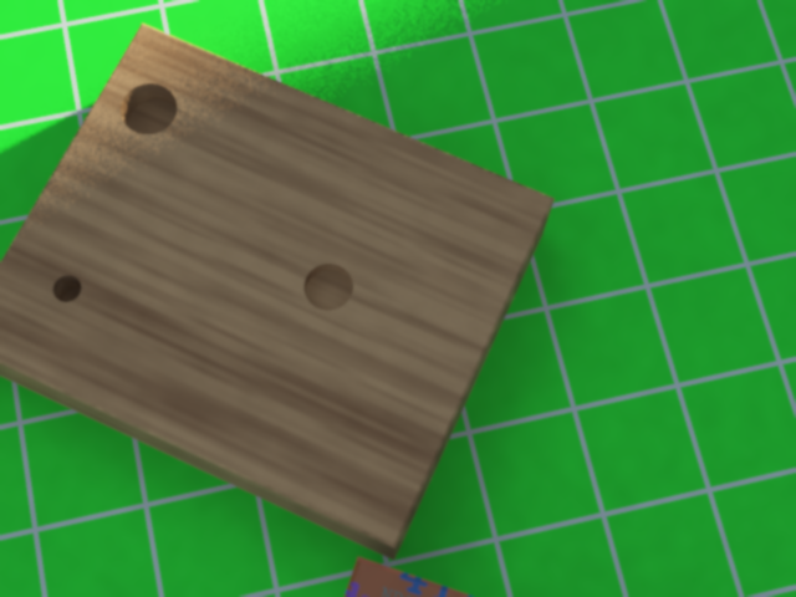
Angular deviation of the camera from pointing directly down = 18 deg
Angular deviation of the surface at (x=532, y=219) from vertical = 90 deg
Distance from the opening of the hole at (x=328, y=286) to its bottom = 0.004 m
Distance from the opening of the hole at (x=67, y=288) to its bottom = 0.008 m
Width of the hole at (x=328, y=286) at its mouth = 0.009 m
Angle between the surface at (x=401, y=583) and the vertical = 89 deg
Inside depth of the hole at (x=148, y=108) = 0.007 m
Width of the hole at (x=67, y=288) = 0.005 m
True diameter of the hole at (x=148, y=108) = 0.011 m
